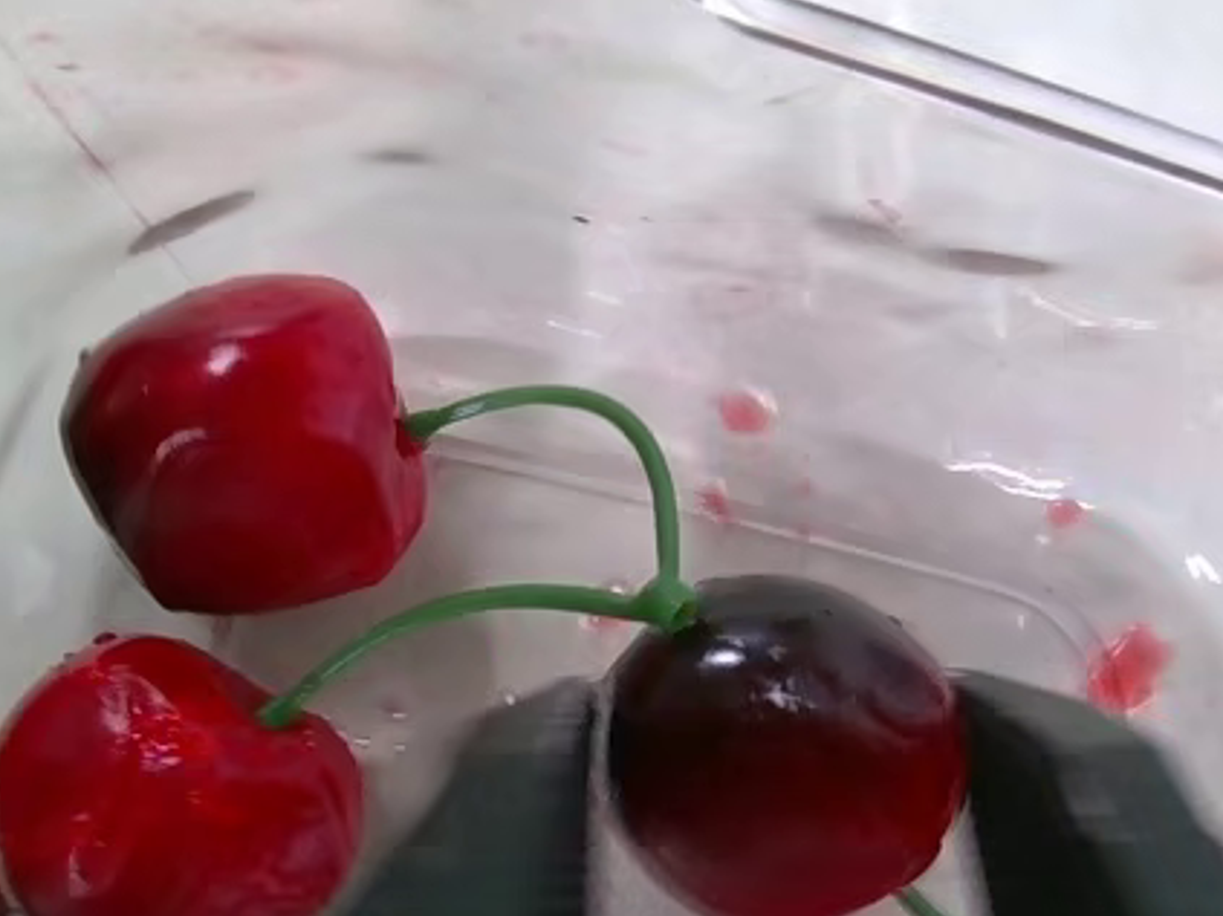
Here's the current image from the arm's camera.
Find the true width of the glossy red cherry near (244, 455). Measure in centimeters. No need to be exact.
3cm
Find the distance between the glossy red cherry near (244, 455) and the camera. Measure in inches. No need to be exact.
4in
